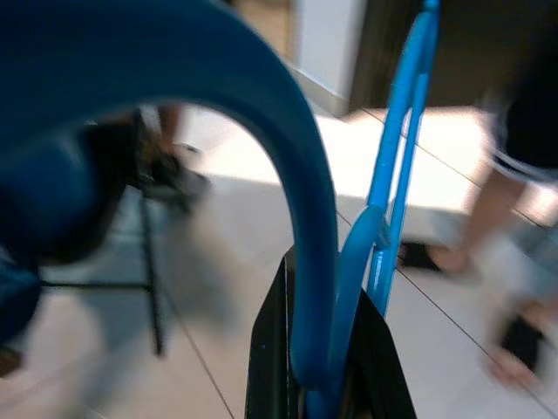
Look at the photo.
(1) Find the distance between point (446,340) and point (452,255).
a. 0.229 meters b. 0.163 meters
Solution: a. 0.229 meters
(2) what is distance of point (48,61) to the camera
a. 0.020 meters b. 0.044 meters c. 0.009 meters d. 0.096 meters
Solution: b. 0.044 meters
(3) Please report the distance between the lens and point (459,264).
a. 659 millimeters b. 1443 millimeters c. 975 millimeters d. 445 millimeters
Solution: c. 975 millimeters
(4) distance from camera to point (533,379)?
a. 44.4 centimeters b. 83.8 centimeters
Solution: b. 83.8 centimeters
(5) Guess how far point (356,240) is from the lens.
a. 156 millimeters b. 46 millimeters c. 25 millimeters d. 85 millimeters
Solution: d. 85 millimeters
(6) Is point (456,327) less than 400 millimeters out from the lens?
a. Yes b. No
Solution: b. No
